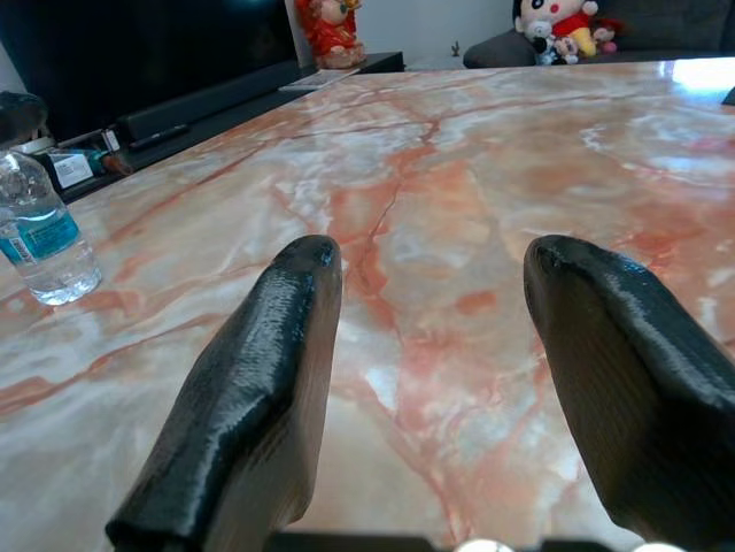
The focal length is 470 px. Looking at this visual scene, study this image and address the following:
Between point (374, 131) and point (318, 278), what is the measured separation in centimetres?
54.1

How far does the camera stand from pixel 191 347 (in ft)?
0.930

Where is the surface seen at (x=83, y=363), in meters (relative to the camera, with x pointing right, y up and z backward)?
(-0.176, -0.057, -0.289)

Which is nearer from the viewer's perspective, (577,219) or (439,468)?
(439,468)

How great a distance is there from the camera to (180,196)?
51.1 cm

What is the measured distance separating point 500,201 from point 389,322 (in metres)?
0.163

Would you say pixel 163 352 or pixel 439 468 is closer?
pixel 439 468

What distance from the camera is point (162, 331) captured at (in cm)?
30.3

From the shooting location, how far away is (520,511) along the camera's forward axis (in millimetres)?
171

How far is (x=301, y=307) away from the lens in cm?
6.6

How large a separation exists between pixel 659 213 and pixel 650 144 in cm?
13.4

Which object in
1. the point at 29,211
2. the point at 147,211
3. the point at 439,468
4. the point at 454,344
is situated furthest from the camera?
the point at 147,211

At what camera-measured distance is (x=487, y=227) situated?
34.4cm

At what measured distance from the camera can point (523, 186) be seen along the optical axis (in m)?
0.390

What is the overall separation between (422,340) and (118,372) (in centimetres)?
17.9

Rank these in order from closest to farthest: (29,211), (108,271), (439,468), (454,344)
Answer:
(439,468), (454,344), (29,211), (108,271)

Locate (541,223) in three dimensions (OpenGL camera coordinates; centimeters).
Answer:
(12.5, 3.4, -33.7)

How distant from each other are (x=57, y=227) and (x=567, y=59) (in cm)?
173.8

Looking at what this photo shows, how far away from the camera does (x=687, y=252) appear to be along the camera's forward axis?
28.3cm

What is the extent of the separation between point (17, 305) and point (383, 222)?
29.5cm

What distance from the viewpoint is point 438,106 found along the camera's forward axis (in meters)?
0.633

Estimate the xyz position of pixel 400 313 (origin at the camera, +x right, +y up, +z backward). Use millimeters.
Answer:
(19, -25, -277)
